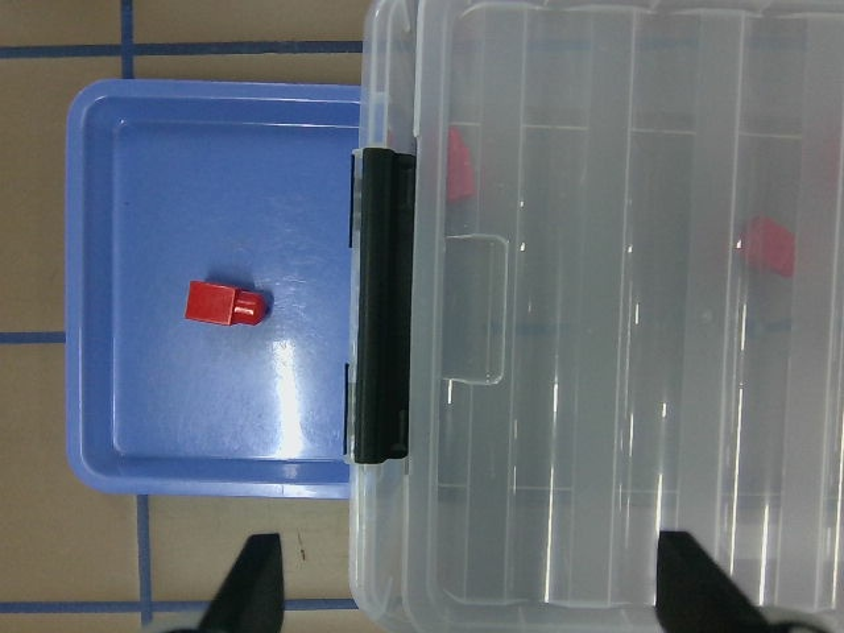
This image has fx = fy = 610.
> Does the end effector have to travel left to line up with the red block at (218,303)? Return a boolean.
True
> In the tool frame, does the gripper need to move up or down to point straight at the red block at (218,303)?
Up
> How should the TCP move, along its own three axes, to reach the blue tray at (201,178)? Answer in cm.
Left: 20.1 cm, up: 13.7 cm and forward: 36.8 cm
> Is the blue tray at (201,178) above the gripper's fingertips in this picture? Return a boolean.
True
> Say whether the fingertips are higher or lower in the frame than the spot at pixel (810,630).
Higher
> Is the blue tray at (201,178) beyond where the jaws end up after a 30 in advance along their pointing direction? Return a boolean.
False
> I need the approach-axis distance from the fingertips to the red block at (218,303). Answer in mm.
Around 330 mm
